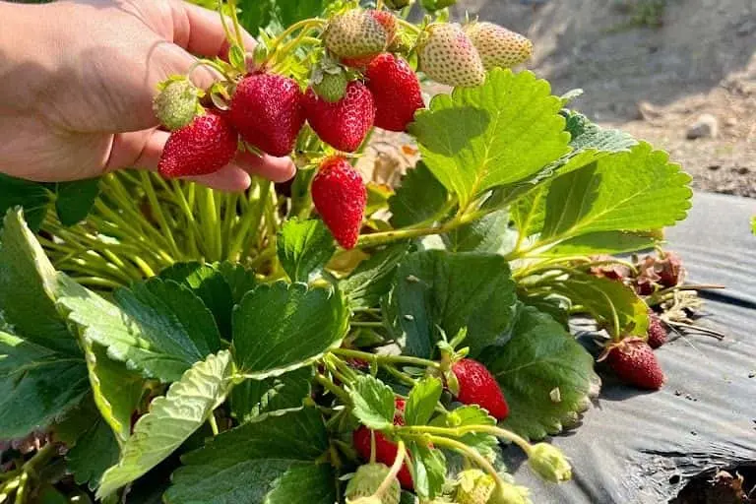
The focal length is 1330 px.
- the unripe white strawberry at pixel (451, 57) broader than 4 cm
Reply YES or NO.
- NO
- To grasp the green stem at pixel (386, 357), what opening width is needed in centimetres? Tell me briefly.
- About 0.3 cm across.
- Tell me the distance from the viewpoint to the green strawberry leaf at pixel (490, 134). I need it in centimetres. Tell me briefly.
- Maybe 62.3 cm.
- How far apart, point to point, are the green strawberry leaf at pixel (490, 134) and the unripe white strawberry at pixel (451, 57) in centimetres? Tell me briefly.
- Around 6.7 cm, point to point.
